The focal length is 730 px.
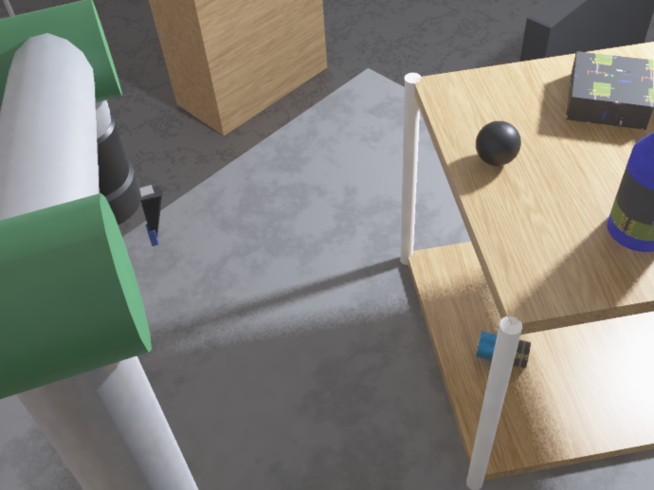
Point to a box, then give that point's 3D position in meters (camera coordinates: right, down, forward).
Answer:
[611, 90], at (0.283, -0.153, 0.725)

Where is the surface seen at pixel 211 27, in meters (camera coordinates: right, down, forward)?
(-0.328, -0.621, 2.091)

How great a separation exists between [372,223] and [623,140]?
441mm

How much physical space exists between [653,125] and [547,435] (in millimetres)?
364

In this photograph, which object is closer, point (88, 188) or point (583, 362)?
point (88, 188)

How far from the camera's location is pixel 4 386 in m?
0.33

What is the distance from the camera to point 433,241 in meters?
1.06

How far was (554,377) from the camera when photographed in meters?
0.89

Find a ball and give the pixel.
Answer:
(498, 143)

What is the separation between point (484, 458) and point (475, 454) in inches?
0.40

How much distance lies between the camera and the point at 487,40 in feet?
8.61

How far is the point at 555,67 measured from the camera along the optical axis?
2.627 feet

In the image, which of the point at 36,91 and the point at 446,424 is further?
the point at 446,424

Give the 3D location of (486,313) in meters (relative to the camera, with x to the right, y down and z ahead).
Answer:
(0.209, 0.089, 0.955)

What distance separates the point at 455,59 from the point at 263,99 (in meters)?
0.69

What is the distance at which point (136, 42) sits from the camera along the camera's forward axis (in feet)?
9.01

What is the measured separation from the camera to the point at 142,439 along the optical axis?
0.42 m

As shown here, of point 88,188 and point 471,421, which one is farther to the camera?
point 471,421

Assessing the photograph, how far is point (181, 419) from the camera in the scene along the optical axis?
902 millimetres
